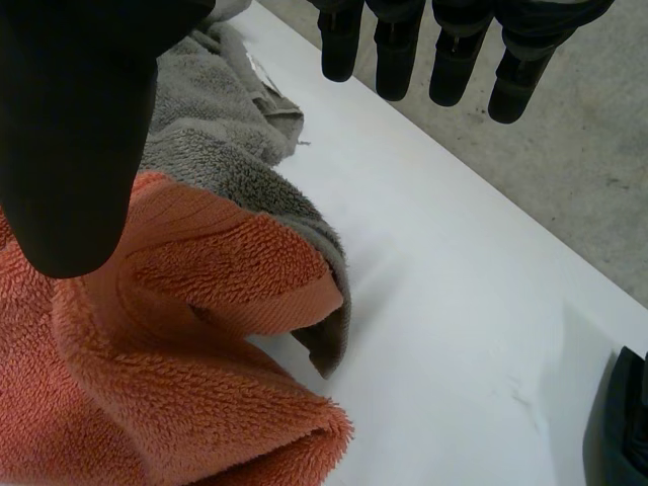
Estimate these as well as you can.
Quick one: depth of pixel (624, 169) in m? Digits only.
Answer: 0.538
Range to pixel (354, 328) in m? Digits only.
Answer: 0.284
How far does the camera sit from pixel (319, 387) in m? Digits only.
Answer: 0.238
